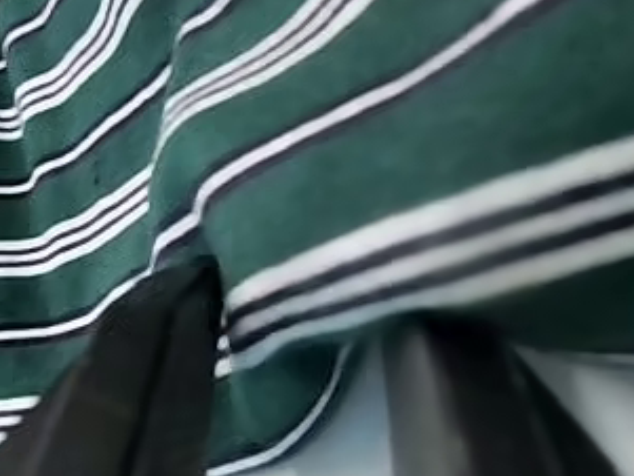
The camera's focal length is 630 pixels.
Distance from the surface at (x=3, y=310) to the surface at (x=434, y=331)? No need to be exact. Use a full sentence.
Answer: The Euclidean distance from the surface at (x=434, y=331) to the surface at (x=3, y=310) measures 0.12 m.
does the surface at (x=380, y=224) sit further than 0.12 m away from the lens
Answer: No
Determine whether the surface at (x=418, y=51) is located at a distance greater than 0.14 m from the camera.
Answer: No
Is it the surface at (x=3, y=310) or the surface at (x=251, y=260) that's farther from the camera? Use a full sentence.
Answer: Between the surface at (x=3, y=310) and the surface at (x=251, y=260), the object deeper in the scene is the surface at (x=3, y=310).
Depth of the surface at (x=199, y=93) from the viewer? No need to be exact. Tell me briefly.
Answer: The depth of the surface at (x=199, y=93) is 0.11 m.
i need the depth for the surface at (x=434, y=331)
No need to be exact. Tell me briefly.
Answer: The depth at the surface at (x=434, y=331) is 0.07 m.
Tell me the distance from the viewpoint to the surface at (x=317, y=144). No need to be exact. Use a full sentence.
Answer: As far as I can tell, the surface at (x=317, y=144) is 0.08 m from the camera.
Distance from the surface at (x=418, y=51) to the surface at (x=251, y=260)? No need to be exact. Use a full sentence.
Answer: The surface at (x=251, y=260) and the surface at (x=418, y=51) sit about 0.04 m from each other.
